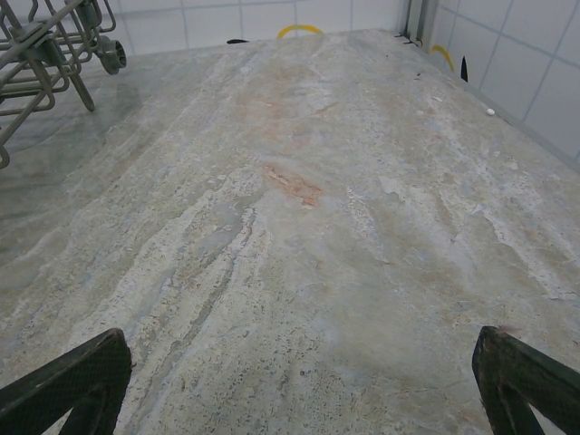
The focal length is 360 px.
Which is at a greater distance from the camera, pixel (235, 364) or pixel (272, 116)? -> pixel (272, 116)
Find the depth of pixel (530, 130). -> 35.0 cm
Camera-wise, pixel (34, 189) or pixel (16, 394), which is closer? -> pixel (16, 394)
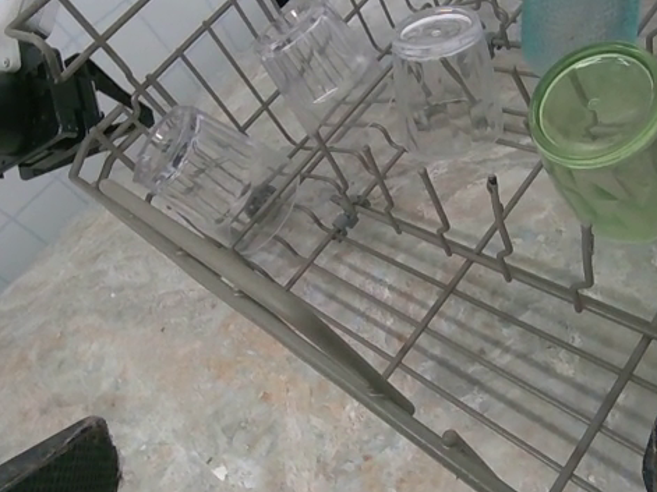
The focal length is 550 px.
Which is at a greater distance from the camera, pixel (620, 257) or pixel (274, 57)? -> pixel (274, 57)
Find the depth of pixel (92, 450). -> 9.1 cm
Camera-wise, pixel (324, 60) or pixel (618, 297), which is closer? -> pixel (618, 297)
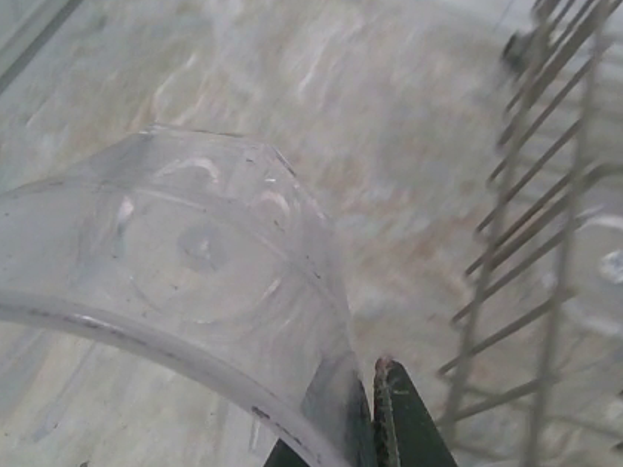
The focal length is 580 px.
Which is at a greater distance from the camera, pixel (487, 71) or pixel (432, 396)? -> pixel (487, 71)
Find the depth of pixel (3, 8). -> 42.0 cm
